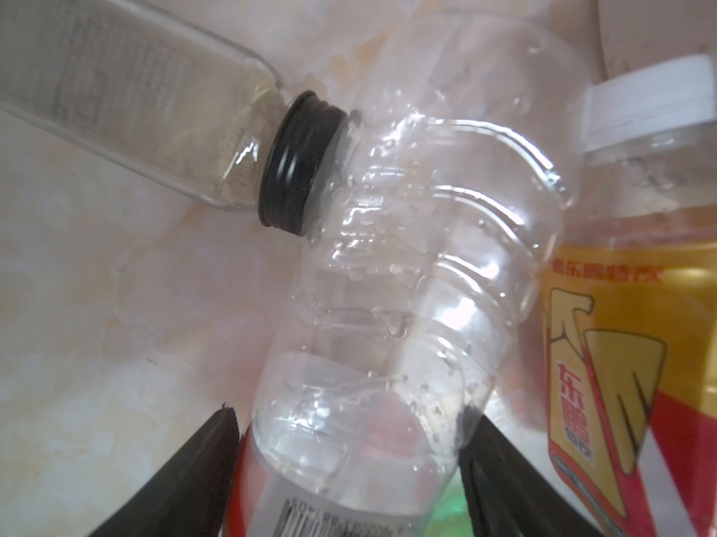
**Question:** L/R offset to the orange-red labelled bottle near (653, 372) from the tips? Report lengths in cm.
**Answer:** That's 8 cm right.

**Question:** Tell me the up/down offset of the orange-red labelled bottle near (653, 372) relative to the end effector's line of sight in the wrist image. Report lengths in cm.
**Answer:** Estimate: 3 cm up.

